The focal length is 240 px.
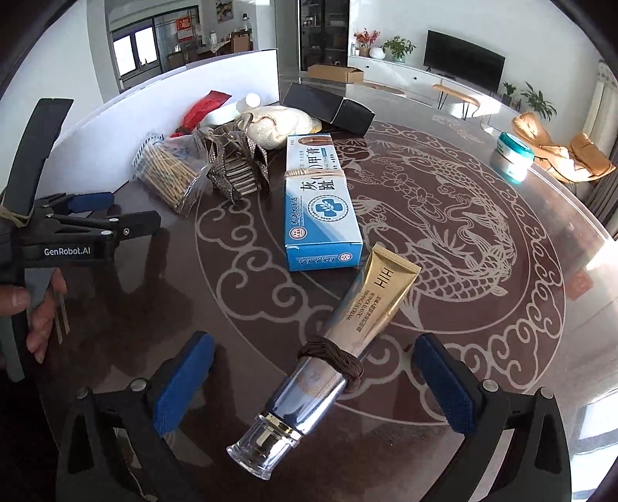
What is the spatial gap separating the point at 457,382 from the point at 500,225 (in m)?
0.176

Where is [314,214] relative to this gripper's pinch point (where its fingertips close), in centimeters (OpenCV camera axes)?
(0.0, -6.5, 0.3)

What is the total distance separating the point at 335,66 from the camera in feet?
6.649

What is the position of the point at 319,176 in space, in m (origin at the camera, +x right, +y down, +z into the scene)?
(0.005, -0.061, 0.156)

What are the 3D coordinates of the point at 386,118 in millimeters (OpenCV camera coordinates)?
(109, -218, 294)

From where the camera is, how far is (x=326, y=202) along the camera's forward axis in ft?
0.452

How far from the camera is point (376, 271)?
0.390 ft

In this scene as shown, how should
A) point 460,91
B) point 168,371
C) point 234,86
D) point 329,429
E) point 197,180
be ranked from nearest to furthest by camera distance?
point 168,371
point 329,429
point 197,180
point 234,86
point 460,91

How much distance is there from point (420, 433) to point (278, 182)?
202 mm

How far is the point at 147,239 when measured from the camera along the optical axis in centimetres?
15.8

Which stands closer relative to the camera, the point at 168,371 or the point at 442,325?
the point at 168,371

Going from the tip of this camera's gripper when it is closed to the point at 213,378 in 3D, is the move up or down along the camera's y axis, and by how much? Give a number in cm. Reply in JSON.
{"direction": "down", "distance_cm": 2.1}

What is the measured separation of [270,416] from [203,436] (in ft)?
0.147

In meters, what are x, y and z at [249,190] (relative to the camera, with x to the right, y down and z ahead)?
(-0.052, -0.061, 0.184)

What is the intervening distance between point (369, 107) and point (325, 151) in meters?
0.240

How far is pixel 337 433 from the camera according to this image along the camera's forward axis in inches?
3.52

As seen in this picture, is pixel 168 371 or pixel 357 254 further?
pixel 357 254

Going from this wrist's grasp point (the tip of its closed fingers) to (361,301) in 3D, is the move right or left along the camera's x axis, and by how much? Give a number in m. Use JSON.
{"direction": "right", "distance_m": 0.022}

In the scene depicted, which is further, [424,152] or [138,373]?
[424,152]

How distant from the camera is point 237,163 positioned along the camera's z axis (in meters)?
0.181

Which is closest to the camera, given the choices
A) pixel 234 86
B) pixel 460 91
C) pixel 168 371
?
pixel 168 371

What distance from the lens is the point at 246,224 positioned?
163 millimetres

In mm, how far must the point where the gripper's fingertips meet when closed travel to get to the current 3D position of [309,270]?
35

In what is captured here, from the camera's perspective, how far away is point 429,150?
237 mm

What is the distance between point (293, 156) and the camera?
174mm

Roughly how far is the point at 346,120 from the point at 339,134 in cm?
3.4

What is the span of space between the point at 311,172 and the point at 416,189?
0.099m
